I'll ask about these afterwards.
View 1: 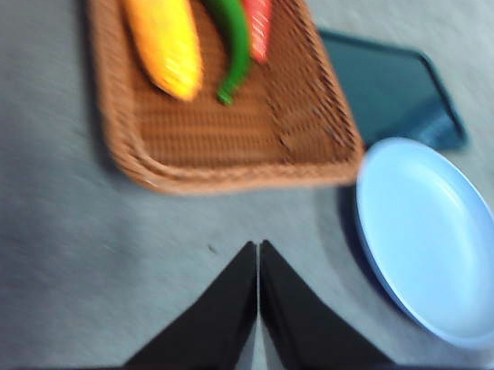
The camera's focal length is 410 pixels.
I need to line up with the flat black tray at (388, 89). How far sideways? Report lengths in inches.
Right 6.3 inches.

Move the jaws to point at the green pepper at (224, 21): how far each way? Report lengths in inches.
Left 1.3 inches; up 2.0 inches.

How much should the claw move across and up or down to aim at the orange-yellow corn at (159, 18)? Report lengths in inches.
Left 2.9 inches; up 2.3 inches.

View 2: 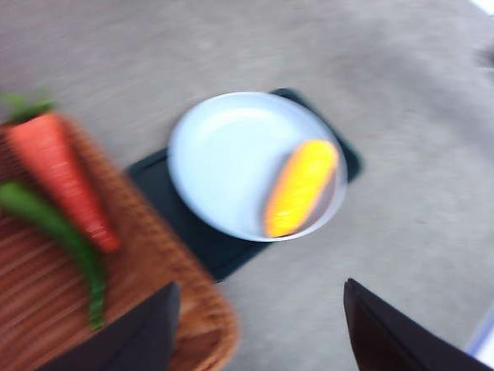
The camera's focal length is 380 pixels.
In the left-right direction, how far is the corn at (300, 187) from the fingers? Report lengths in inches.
Right 1.6 inches.

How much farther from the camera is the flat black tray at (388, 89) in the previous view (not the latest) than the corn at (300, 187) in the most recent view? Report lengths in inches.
3.6 inches.

